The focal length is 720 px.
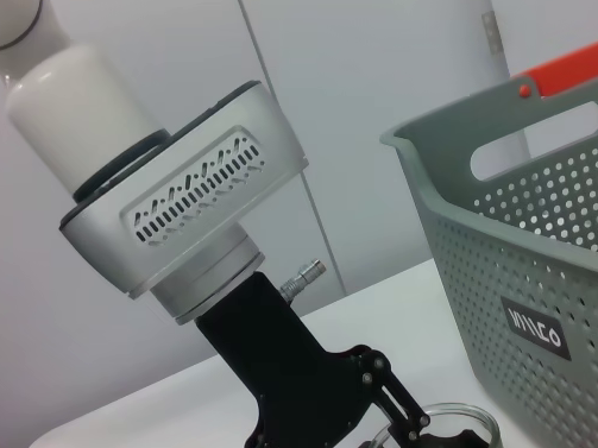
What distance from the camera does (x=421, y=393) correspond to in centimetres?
53.2

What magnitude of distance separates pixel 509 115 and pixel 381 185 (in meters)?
0.285

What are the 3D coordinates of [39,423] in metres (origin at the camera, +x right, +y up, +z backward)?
(-0.271, -0.210, -0.770)

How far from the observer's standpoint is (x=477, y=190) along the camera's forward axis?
522 millimetres

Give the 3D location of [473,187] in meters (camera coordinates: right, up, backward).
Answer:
(0.127, 0.027, -0.521)

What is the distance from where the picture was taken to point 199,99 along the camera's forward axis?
731 mm

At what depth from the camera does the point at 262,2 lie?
2.366ft

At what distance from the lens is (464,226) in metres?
0.376

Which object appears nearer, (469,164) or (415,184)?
(415,184)

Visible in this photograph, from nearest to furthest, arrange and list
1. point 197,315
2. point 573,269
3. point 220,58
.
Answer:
1. point 573,269
2. point 197,315
3. point 220,58

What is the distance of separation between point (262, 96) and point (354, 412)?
0.170 meters

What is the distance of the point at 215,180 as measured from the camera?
0.333 m

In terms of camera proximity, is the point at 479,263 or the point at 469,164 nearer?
the point at 479,263

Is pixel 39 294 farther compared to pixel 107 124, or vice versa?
pixel 39 294

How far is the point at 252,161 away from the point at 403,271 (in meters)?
0.512

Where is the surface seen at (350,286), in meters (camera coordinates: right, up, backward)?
(0.058, -0.072, -0.815)

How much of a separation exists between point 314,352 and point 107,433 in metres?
0.365

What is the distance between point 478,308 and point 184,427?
1.011ft

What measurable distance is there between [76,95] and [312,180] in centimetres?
43.5

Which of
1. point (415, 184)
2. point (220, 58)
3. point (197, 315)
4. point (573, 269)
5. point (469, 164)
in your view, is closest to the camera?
point (573, 269)

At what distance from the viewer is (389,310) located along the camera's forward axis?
27.26 inches

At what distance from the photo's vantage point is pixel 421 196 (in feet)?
1.405

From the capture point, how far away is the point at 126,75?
71.2 cm
